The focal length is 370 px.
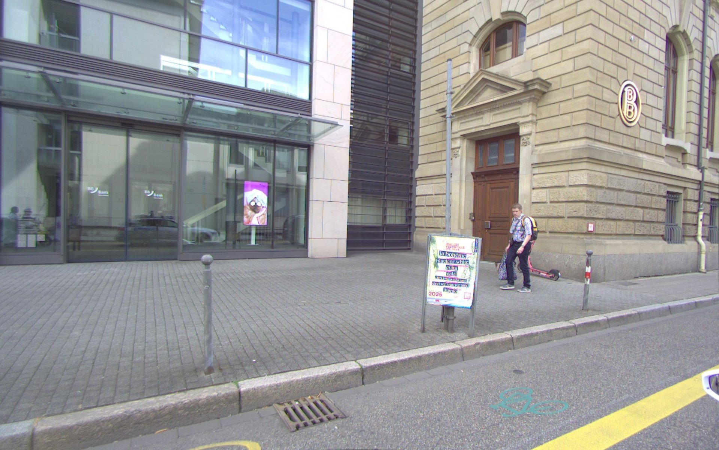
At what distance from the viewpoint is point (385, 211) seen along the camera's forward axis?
48.1ft

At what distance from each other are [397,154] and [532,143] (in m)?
5.00

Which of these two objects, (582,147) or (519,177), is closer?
(582,147)

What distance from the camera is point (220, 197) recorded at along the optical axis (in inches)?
1131

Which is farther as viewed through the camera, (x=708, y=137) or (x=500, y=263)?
(x=708, y=137)

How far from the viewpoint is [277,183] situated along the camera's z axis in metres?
31.2

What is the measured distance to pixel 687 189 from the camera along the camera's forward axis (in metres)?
12.5

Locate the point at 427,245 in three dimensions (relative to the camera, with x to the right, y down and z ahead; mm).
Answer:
(843, 221, 4745)

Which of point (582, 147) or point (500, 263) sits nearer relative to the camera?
point (500, 263)

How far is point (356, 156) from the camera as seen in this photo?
13191mm

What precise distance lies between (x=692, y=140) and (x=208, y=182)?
28365mm

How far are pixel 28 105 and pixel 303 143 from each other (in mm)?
6447

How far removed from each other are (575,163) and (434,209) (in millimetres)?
4958

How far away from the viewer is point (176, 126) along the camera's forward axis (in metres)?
9.53

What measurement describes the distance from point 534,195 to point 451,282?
22.3ft

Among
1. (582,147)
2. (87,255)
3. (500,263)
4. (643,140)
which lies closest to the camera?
(500,263)

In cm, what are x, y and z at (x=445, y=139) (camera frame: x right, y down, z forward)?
(111, -113, 490)

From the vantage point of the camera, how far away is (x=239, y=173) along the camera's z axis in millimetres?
29672

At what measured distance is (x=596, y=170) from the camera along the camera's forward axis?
31.6ft

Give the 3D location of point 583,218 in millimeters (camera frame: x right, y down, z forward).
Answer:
(5564, -218, 9283)

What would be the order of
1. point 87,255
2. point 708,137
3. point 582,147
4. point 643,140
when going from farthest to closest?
1. point 708,137
2. point 643,140
3. point 87,255
4. point 582,147

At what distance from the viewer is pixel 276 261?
9661 mm

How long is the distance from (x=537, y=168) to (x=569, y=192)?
43.8 inches
